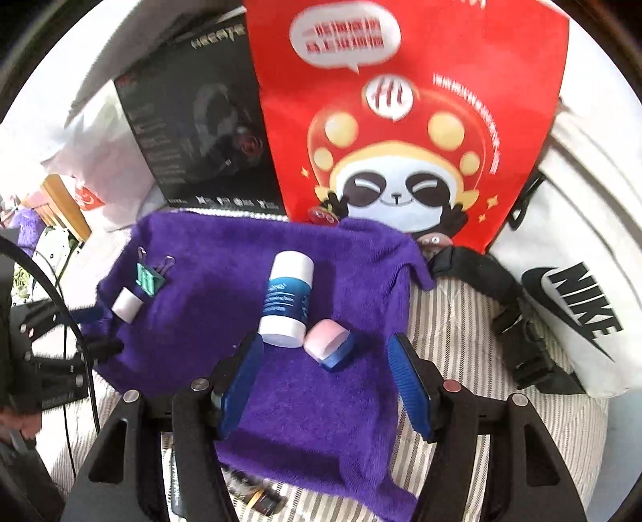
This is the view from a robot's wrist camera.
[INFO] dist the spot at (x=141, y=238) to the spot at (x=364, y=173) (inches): 11.2
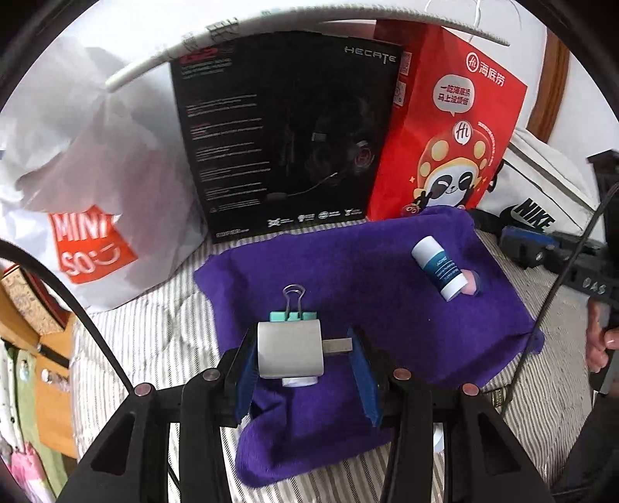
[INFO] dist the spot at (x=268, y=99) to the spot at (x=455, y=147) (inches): 9.1
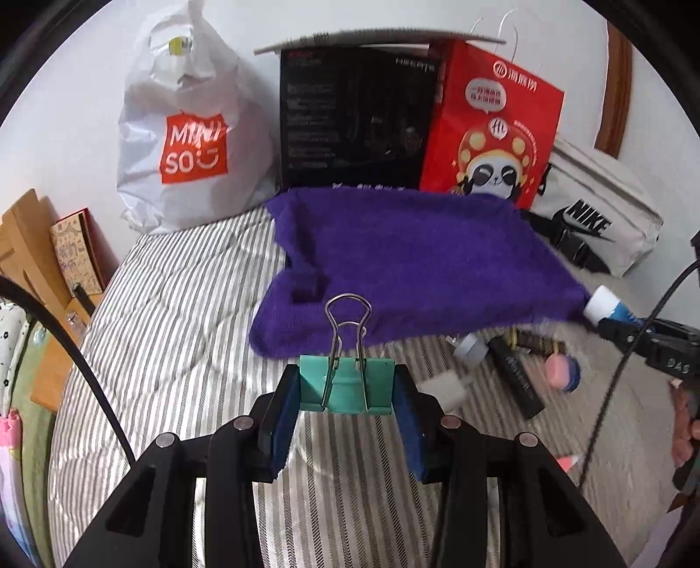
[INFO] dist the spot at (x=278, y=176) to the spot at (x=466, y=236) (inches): 11.1
